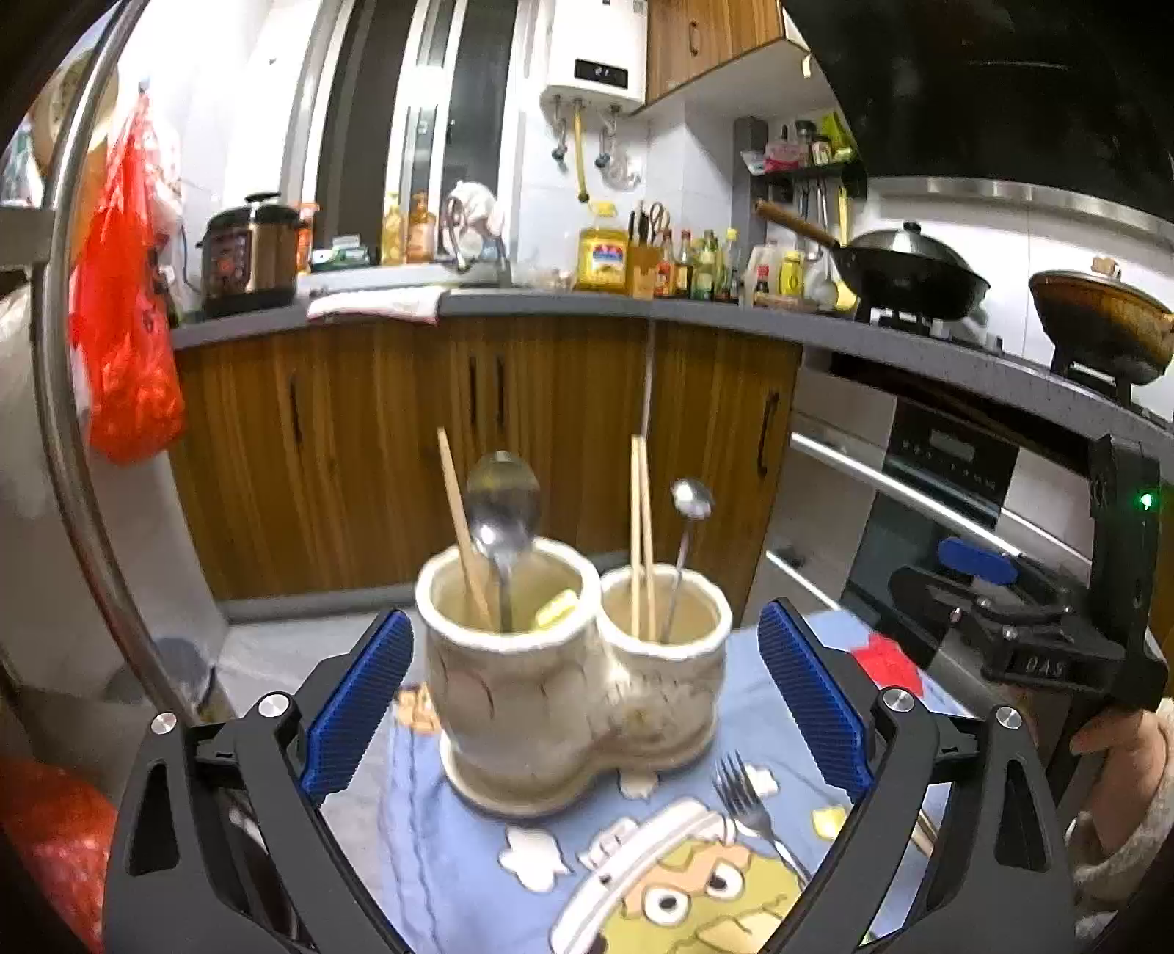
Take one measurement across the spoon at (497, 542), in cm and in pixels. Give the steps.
Physical size: about 3.1 cm
Edge pixels: (472, 542), (532, 542)
Size in the image = 532 - 472 = 60 px
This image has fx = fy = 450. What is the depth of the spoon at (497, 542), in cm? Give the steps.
Distance = focal length * physical size / size in the image = 450 * 3.1 / 60 = 23.2 cm
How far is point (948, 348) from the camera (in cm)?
38.5
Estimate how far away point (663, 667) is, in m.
0.214
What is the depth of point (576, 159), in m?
1.294
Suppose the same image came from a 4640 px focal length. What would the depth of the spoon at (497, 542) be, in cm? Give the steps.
Distance = focal length * physical size / size in the image = 4640 * 3.1 / 60 = 239.7 cm
